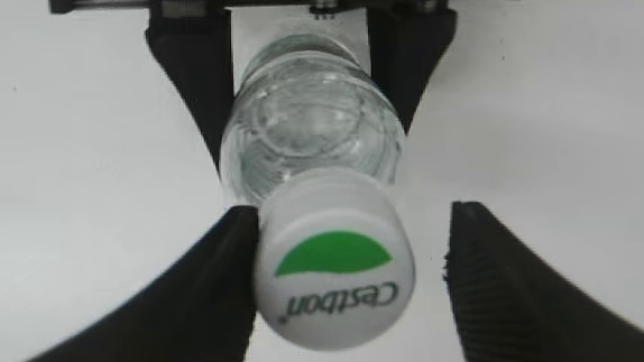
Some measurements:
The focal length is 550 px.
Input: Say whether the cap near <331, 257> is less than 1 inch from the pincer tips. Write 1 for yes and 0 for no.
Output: 1
